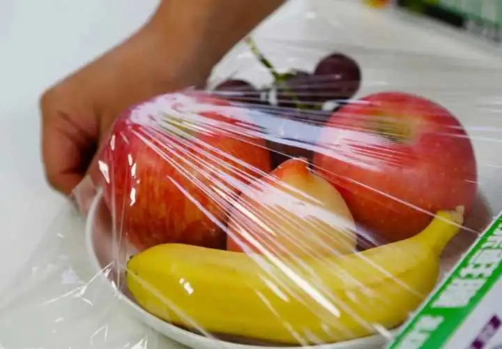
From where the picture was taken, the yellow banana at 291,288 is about 0.419 m away.
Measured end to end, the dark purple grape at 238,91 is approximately 0.027 m.
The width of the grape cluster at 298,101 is 0.081 m.
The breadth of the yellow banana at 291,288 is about 0.036 m.
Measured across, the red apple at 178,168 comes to 0.084 m.
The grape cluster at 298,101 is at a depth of 0.538 m.
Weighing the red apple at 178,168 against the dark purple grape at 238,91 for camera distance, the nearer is the red apple.
